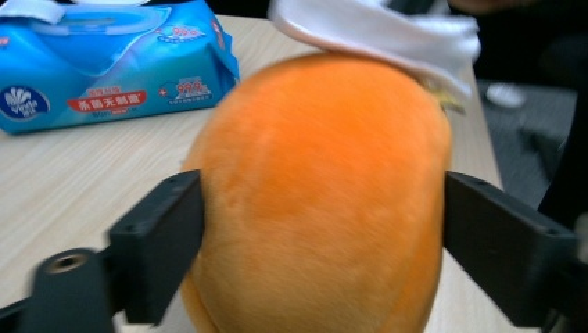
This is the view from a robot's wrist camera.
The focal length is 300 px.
Q: Which is closer to the camera if you compare point (x=504, y=279) and point (x=43, y=150)? Format: JSON
A: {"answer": "point (x=504, y=279)"}
Q: Which is nearer in depth, point (x=60, y=53) or point (x=354, y=117)? Format: JSON
A: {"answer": "point (x=354, y=117)"}
Q: Distance of point (x=307, y=217) from the lens? I need it in m. Roughly is fine. Format: JSON
A: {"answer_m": 0.08}
Q: Give an estimate of the distance between point (x=436, y=199) and point (x=307, y=217). I need it in m. Roughly is fine. Format: JSON
A: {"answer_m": 0.04}
